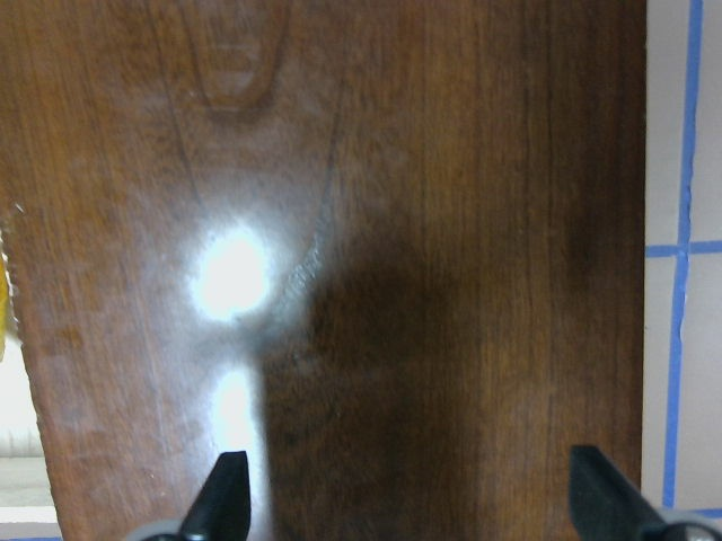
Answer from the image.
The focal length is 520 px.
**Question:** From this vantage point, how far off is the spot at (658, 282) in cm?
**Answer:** 42.9cm

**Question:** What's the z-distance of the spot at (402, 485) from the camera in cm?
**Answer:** 22.9cm

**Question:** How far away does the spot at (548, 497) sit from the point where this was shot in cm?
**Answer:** 22.9cm

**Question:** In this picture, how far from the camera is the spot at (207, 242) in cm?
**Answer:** 21.0cm

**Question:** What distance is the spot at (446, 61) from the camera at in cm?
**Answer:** 19.6cm

